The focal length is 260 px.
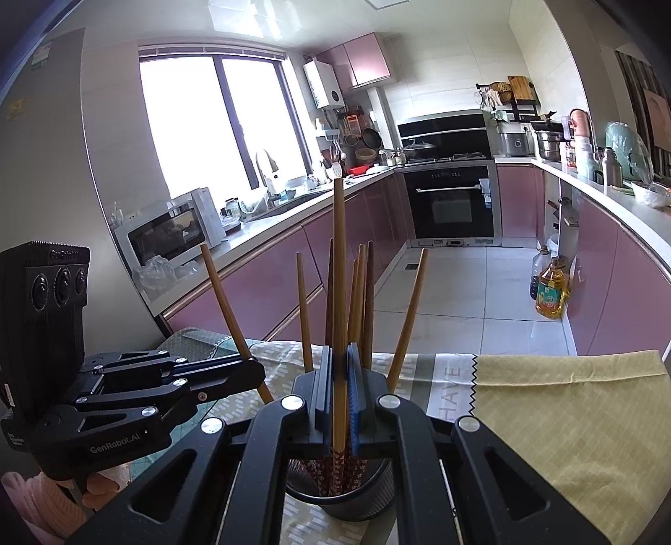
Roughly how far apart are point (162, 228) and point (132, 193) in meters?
0.484

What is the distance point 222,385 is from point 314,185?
209.4cm

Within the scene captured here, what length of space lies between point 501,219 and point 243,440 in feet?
7.670

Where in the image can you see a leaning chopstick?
(224,302)

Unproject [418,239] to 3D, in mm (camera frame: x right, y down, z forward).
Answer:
(774, -480, 2332)

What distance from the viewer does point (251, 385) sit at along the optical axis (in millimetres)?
133

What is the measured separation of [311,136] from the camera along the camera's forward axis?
2037 mm

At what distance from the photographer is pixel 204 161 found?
4.336ft

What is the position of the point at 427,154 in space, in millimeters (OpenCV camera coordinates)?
(827, -1243, 2024)

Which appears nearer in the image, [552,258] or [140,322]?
[140,322]

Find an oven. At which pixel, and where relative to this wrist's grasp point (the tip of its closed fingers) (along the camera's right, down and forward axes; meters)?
(451,206), offset (0.988, -0.765, 1.865)

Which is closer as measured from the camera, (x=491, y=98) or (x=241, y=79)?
(x=241, y=79)

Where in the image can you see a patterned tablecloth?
[566,419]

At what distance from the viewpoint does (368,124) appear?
2352 mm

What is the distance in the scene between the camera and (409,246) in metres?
2.404

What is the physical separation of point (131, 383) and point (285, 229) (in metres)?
0.983

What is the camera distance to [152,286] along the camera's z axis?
1.948 feet

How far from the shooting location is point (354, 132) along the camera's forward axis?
2324 mm

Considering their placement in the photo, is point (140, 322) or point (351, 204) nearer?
point (140, 322)

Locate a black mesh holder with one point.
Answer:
(341, 501)

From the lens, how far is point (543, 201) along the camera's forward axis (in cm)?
139.2
